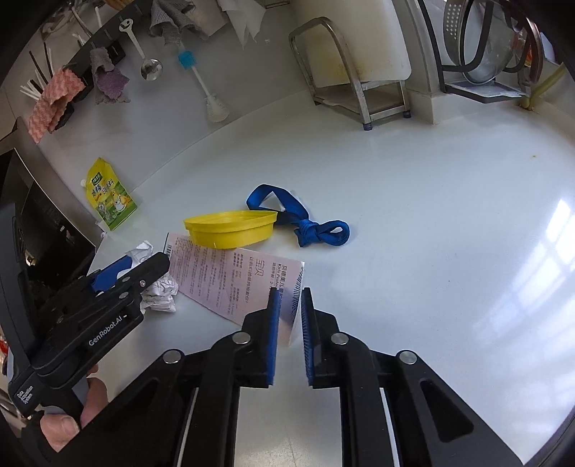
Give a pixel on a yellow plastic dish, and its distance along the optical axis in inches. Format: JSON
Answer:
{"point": [230, 226], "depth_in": 5.3}
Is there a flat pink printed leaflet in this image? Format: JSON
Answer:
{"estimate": true}
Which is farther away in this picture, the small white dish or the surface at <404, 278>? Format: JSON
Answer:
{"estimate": null}
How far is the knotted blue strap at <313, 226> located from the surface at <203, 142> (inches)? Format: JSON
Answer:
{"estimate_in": 15.1}
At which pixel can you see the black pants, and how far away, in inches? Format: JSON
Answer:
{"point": null, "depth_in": null}
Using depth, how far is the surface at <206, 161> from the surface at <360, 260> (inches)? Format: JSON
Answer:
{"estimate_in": 15.7}
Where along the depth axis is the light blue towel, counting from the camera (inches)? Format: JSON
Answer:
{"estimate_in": null}
